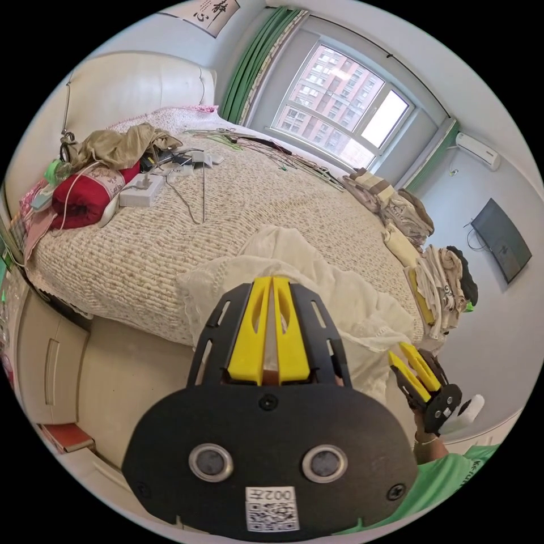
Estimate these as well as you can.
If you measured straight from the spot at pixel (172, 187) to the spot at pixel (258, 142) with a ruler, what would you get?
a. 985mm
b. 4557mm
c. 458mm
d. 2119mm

a.

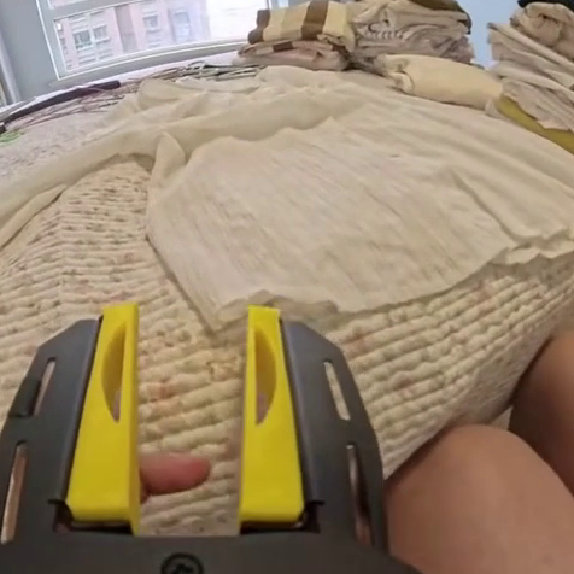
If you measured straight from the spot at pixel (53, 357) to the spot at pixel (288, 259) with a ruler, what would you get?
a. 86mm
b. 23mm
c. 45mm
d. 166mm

d.

